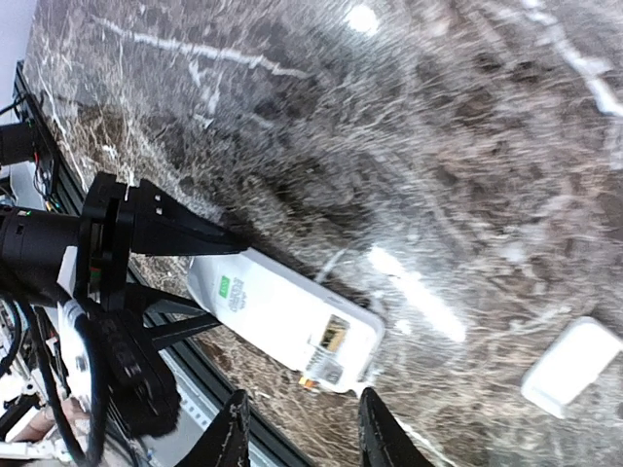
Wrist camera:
depth at the spot at pixel [549, 289] = 130 mm.
farther item, the spot at pixel [303, 234] vs the spot at pixel [433, 240] = The spot at pixel [303, 234].
depth of the spot at pixel [184, 66] = 204 mm.
further back: the spot at pixel [562, 380] or the spot at pixel [163, 427] = The spot at pixel [562, 380].
the spot at pixel [307, 224] z distance from camera = 190 mm.
